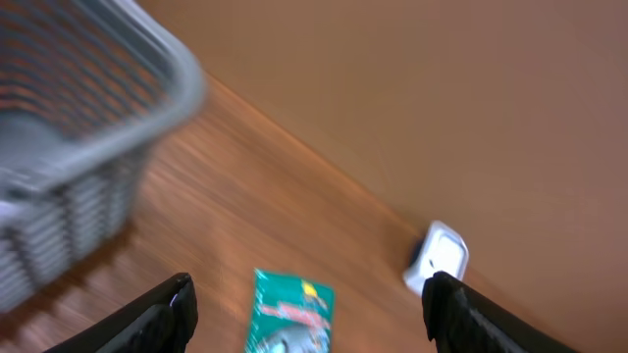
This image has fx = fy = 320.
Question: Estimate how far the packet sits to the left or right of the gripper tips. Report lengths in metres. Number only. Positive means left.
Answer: +0.034

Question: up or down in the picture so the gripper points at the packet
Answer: down

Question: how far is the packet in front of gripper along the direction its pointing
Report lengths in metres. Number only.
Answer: 0.281

